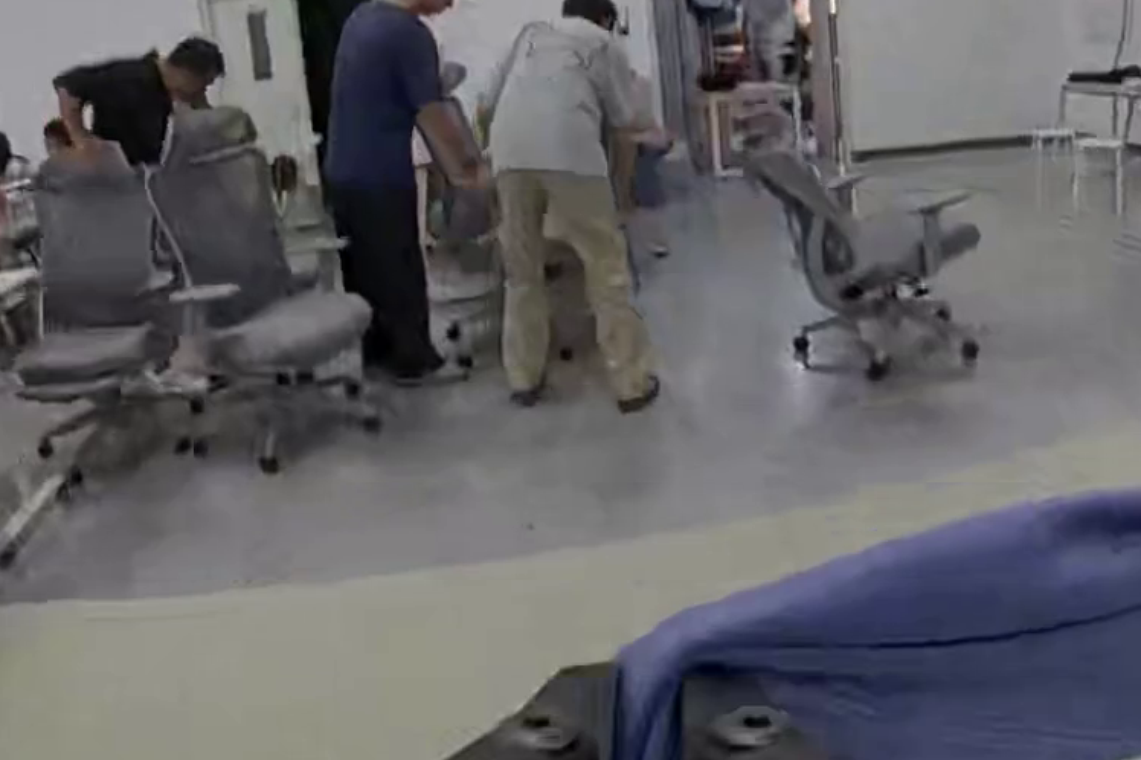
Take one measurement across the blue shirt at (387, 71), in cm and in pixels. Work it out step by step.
Physical span ≈ 63.5 cm
Edges: (377, 186), (394, 4)
Span in pixels = √((394 - 377)² + (186 - 4)²) = 183 px
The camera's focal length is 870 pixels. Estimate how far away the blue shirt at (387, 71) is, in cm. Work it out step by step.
Distance = focal length × physical span / span in pixels = 870 × 63.5 / 183 = 301.9 cm
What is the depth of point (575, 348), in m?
3.50
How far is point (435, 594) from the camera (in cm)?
110.6
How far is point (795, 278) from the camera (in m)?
4.30
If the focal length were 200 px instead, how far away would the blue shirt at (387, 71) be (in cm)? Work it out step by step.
Distance = focal length × physical span / span in pixels = 200 × 63.5 / 183 = 69.4 cm
